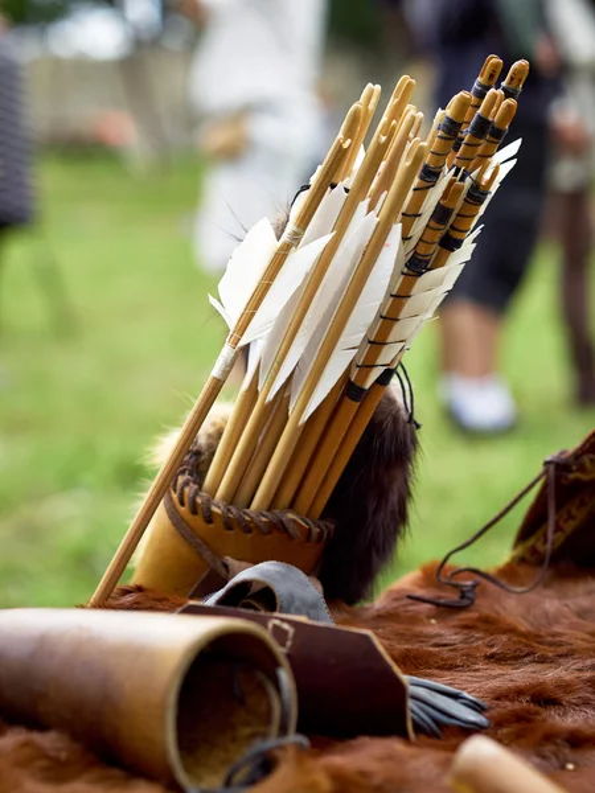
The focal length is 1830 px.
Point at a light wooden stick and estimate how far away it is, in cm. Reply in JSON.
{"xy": [221, 366], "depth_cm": 122.5}
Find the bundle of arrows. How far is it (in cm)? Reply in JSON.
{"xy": [341, 294], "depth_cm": 123.1}
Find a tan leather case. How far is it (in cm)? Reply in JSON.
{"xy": [222, 541], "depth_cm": 127.9}
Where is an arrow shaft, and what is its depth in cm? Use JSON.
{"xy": [337, 327], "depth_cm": 122.4}
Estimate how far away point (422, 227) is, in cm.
121.8
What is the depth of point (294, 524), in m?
1.268
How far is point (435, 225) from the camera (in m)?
1.211
